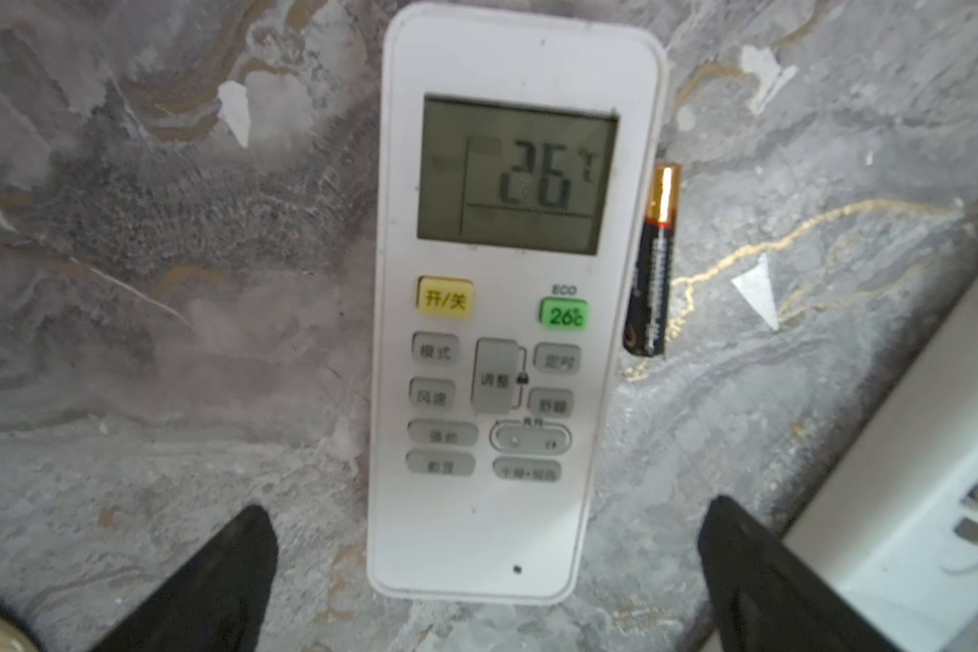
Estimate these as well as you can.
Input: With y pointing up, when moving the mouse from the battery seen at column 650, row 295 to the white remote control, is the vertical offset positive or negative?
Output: positive
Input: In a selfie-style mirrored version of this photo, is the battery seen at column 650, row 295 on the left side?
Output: yes
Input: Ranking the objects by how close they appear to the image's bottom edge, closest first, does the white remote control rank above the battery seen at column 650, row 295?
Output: no
